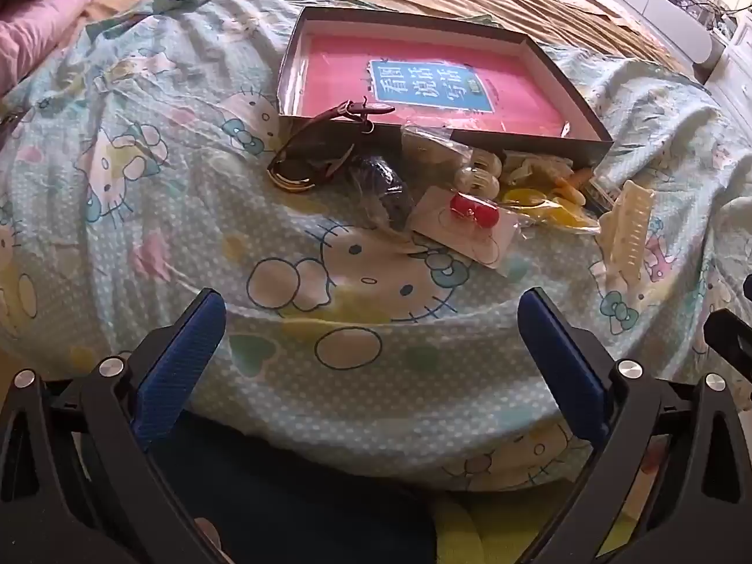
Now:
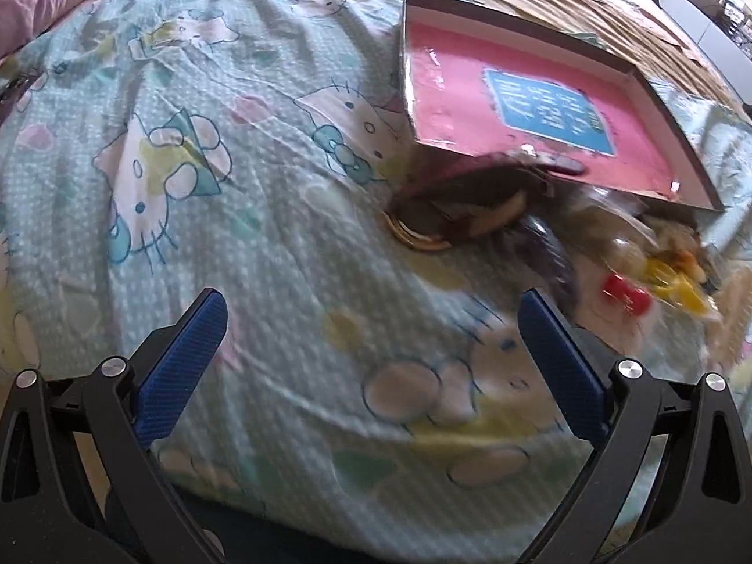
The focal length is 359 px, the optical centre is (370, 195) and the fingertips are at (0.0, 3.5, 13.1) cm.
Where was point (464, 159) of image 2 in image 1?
[308, 121]
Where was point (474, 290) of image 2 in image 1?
[331, 214]
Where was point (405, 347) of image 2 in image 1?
[273, 251]
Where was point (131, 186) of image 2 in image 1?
[101, 175]
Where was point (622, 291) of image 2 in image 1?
[466, 207]
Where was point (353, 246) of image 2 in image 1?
[240, 190]
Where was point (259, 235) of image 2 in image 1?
[183, 194]
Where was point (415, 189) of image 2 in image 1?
[287, 150]
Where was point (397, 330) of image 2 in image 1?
[267, 240]
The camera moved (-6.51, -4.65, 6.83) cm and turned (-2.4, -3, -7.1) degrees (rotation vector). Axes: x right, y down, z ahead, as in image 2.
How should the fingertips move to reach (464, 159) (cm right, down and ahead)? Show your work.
In image 1: (308, 121)
Lens distortion: small
With the camera's turn undone = (308, 121) rotated by (2.4, 3, 7.1) degrees = (337, 100)
Shift in x = 337 - 464 = -127 px
Pixels from centre = 337 - 370 = -33 px
Depth = (focal length * move right - pixels from centre * move ahead) / shift = (359 * (-6.51) - (-33) * 6.83) / (-127) = (-2337.09 - (-225.39)) / (-127) = -2111.7 / (-127) = 16.6 cm
Right of the camera = (x - centre x) * depth / focal length = (464 - 370) * 16.6 / 359 = 4.3 cm
Down from the camera = (y - centre y) * depth / focal length = (159 - 195) * 16.6 / 359 = -1.7 cm
Offset = (right, down, depth) - fingertips = (4.3, -1.7, 16.6) - (0.0, 3.5, 13.1) = (4.3, -5.2, 3.5) cm
Between the fingers? no
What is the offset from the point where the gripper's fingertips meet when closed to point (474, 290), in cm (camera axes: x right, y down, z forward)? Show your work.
In image 1: (331, 214)
Lens distortion: small
With the camera's turn undone = (331, 214) rotated by (2.4, 3, 7.1) degrees = (349, 195)
Shift in x = 349 - 474 = -125 px
Pixels from centre = 349 - 370 = -21 px
Depth = (focal length * move right - pixels from centre * move ahead) / shift = (359 * (-6.51) - (-21) * 6.83) / (-125) = (-2337.09 - (-143.43)) / (-125) = -2193.66 / (-125) = 17.5 cm
Right of the camera ~ 5.4 cm
Down from the camera ~ 4.9 cm
Offset = (right, down, depth) - fingertips = (5.4, 4.9, 17.5) - (0.0, 3.5, 13.1) = (5.4, 1.4, 4.4) cm
Between the fingers? no
